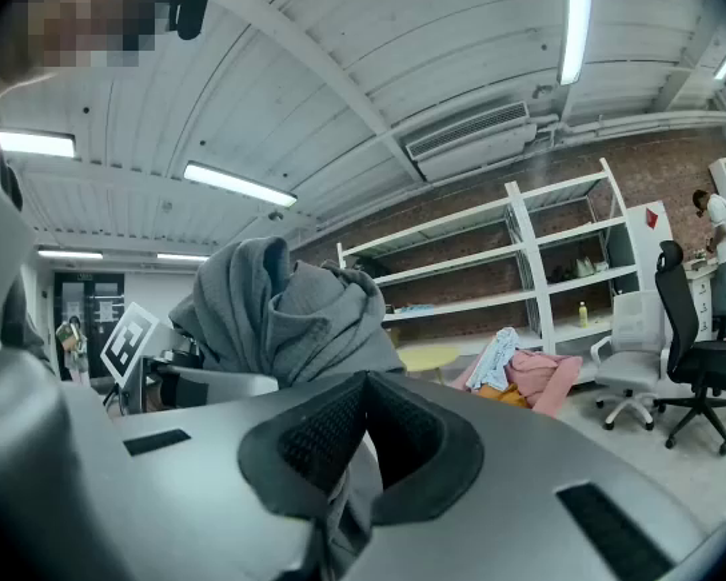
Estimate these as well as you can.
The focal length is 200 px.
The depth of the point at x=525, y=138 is 138 cm.
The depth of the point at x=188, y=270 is 407 cm.
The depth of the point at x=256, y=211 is 277 cm.
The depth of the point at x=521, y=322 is 188 cm.
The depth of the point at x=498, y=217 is 188 cm.
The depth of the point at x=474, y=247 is 212 cm.
